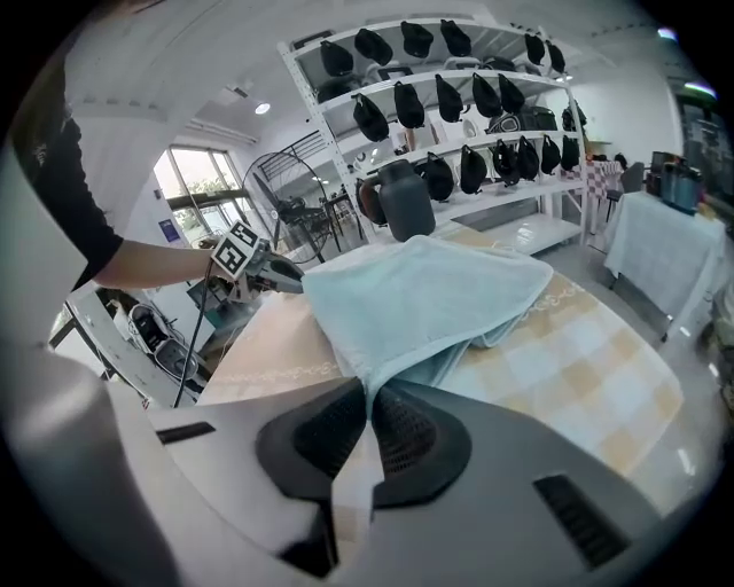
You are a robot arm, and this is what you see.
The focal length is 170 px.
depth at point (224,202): 3.7 m
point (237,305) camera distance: 2.8 m
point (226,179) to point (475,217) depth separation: 2.3 m
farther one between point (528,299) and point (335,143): Point (335,143)
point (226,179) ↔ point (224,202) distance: 1.0 m
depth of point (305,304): 0.4 m
